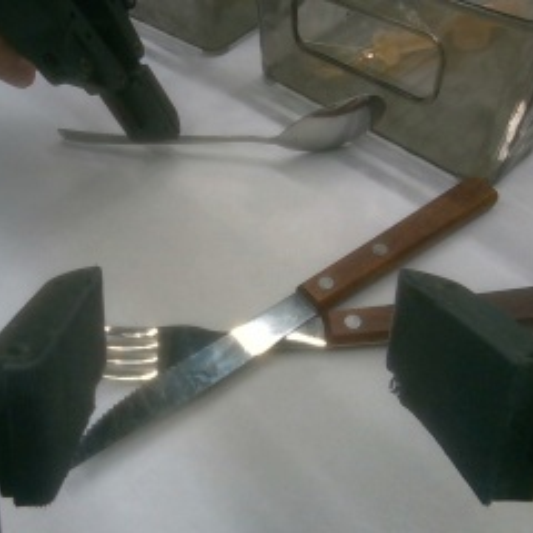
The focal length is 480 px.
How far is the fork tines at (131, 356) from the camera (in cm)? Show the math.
Actual span ≈ 2.2 cm
Edges: (131, 327), (131, 380)
Span in pixels = 380 − 327 = 53 px
Distance from the camera = focal length × actual span ÷ span in pixels = 480 × 2.2 ÷ 53 = 19.9 cm
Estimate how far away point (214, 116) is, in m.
0.280
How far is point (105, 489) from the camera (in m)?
0.166
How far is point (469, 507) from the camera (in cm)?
14.6
